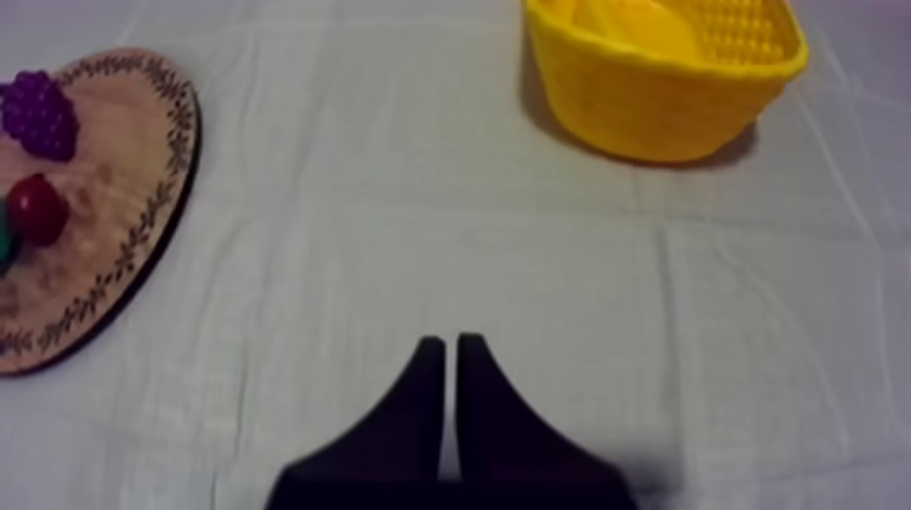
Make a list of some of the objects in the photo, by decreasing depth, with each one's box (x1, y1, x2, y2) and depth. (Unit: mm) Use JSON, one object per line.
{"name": "round wooden board", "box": [0, 49, 201, 374], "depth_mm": 318}
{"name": "purple toy grapes", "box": [0, 71, 79, 163], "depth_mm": 310}
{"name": "red toy fruit", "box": [5, 174, 69, 247], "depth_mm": 280}
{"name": "yellow plastic basket", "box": [525, 0, 809, 161], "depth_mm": 255}

